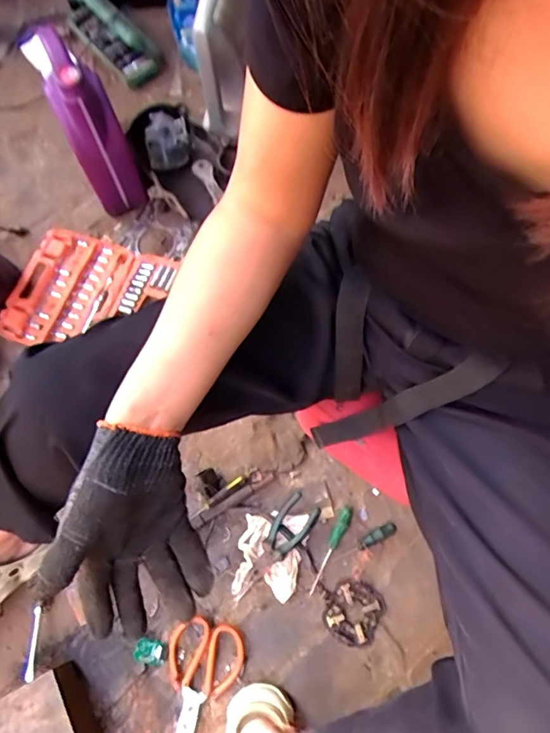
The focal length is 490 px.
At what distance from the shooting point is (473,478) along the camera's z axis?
0.487m

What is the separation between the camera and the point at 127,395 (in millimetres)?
355

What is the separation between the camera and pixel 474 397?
0.476 m

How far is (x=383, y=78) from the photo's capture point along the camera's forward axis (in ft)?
0.723

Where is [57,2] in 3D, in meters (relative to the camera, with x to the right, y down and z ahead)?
(-0.545, -0.914, 1.224)

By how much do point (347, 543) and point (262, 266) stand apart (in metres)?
0.537

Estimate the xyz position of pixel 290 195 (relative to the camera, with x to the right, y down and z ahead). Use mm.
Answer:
(12, -132, 376)

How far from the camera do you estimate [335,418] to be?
645 millimetres

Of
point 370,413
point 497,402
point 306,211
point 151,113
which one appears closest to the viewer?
point 306,211

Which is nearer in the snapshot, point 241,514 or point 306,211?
point 306,211

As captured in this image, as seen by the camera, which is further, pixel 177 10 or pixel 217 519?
pixel 177 10

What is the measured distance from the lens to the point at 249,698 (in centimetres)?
68.5

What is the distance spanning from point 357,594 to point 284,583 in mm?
112

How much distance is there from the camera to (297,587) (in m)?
0.752

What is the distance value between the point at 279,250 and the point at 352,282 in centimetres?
11.6

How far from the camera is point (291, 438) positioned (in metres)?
0.835

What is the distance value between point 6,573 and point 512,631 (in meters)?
0.636

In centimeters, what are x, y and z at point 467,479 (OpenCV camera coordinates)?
(19.3, 11.3, 48.9)

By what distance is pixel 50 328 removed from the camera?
88.5 cm

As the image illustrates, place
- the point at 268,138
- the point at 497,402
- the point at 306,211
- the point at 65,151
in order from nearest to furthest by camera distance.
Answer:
the point at 268,138
the point at 306,211
the point at 497,402
the point at 65,151

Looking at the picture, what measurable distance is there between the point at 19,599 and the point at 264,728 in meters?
0.408

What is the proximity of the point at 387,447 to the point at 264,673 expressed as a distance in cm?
39.4

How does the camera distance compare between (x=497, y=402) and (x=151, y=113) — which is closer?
(x=497, y=402)
